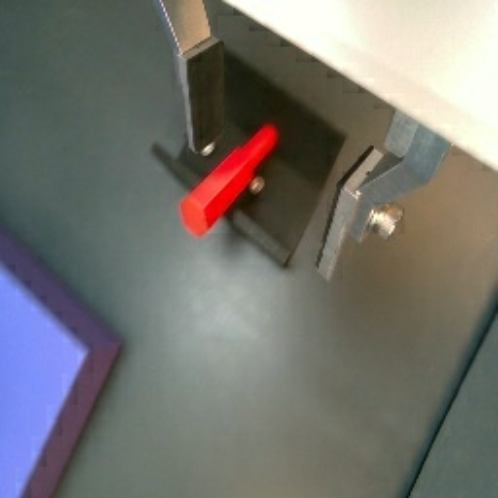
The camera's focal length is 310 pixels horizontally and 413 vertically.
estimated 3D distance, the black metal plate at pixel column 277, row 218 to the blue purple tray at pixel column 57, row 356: 18.5 centimetres
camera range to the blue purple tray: 22.1 centimetres
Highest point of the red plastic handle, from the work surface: 8.5 centimetres
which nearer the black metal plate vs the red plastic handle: The red plastic handle
